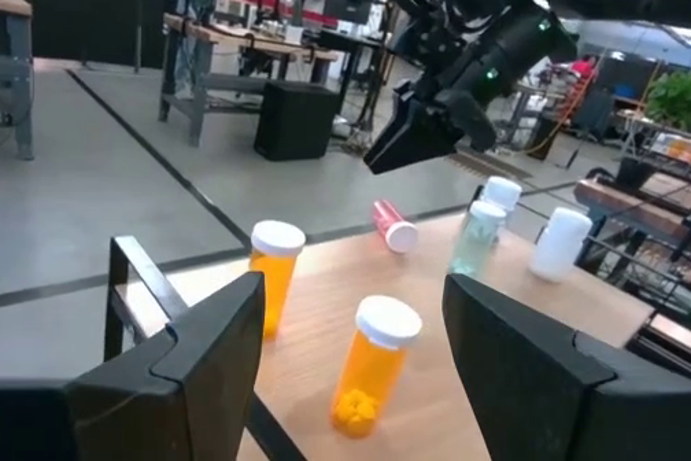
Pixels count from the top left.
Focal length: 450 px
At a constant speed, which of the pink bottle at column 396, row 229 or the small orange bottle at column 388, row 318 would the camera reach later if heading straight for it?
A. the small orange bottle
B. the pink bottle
B
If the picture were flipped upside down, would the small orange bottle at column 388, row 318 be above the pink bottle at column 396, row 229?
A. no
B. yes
B
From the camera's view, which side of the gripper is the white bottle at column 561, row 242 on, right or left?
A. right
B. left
A
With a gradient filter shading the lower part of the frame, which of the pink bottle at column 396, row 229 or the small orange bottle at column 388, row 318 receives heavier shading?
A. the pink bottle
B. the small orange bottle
B
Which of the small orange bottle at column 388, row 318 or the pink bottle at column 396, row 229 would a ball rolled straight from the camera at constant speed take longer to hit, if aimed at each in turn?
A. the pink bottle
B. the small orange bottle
A
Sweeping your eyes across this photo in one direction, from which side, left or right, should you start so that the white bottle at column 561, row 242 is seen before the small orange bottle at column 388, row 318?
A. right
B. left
A
